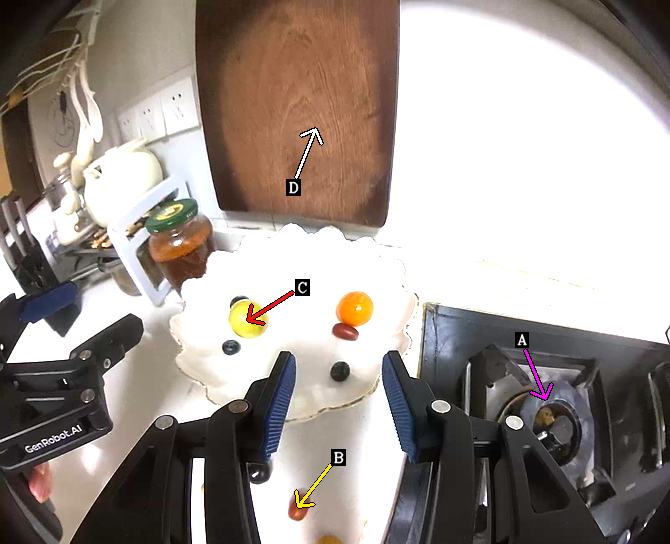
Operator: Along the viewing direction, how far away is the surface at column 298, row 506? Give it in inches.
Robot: 6.5
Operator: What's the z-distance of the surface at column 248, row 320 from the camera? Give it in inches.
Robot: 11.1
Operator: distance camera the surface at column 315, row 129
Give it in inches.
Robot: 10.1
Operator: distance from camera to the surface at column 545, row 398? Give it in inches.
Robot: 7.3
